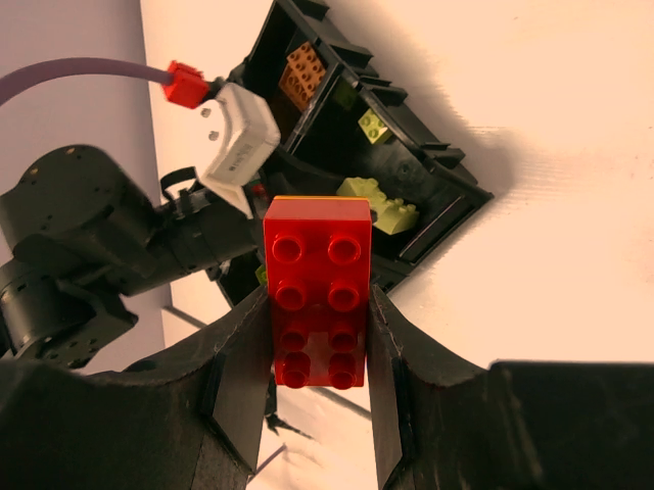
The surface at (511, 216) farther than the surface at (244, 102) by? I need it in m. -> 0.152
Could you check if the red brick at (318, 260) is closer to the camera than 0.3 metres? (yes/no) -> yes
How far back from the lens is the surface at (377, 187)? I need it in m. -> 0.437
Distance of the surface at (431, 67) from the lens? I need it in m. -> 0.388
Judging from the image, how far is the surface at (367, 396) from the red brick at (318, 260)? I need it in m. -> 0.454
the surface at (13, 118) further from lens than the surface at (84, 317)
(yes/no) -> yes
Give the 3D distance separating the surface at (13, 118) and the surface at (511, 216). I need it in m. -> 0.783
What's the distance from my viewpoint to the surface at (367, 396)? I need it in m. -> 0.532
